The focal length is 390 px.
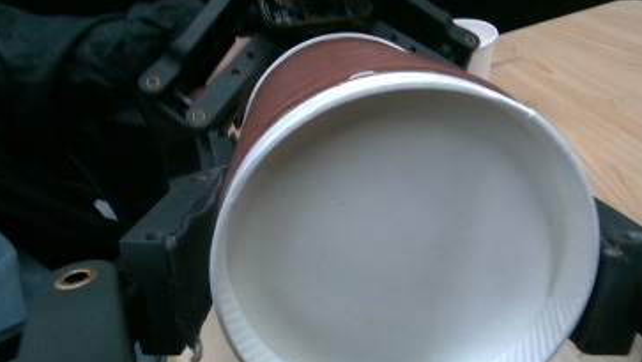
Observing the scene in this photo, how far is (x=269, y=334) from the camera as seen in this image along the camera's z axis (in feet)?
0.24

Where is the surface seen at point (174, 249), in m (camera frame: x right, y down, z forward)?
(-0.026, 0.012, 0.069)

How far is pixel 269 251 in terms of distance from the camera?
0.226ft

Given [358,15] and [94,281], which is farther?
[358,15]

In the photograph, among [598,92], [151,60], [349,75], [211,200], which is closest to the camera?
[349,75]

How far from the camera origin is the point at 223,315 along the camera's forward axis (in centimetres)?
6.8

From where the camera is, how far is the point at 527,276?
0.233 ft

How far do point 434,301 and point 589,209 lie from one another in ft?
0.10

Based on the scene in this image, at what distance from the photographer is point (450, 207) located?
6.7 centimetres

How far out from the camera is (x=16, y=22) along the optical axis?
30.3cm

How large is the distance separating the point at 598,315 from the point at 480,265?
0.02m

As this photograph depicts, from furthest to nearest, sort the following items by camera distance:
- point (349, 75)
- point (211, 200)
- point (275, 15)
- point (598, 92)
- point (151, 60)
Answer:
point (598, 92) → point (151, 60) → point (275, 15) → point (211, 200) → point (349, 75)

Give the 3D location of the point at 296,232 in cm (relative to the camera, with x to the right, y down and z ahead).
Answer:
(-0.4, 0.9, 6.8)

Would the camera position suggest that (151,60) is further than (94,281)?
Yes

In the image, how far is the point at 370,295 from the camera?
0.07 meters

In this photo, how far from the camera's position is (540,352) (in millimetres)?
71

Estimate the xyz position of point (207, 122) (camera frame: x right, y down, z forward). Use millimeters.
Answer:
(-42, -22, 144)

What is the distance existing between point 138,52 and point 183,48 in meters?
0.17

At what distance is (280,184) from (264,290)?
20mm

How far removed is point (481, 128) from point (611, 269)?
0.118 ft

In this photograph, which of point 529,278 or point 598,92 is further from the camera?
point 598,92

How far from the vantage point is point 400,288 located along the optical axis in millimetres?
71

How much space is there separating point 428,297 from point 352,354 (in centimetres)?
1.8
